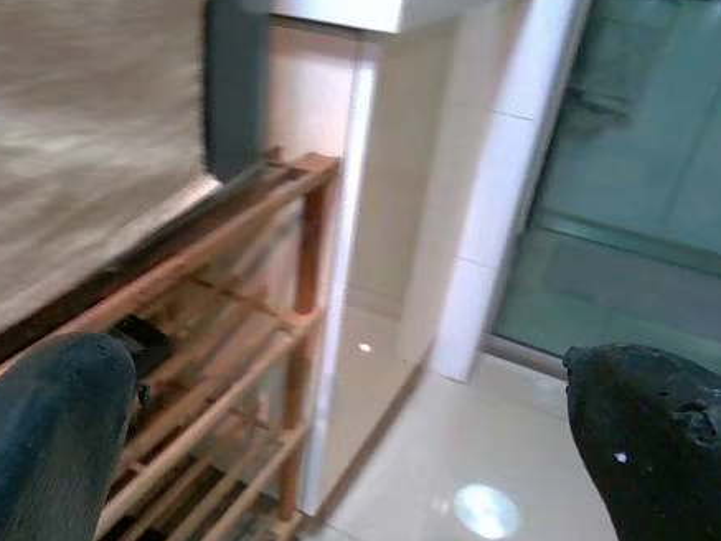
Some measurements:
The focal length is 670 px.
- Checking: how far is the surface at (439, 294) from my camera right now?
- I'd estimate 114.7 cm.
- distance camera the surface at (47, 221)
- The camera is 34.8 cm from the surface at (47, 221).
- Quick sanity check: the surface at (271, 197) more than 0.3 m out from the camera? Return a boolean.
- true
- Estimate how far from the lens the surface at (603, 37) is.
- Approximately 111.3 cm.
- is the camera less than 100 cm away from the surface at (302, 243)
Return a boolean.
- true
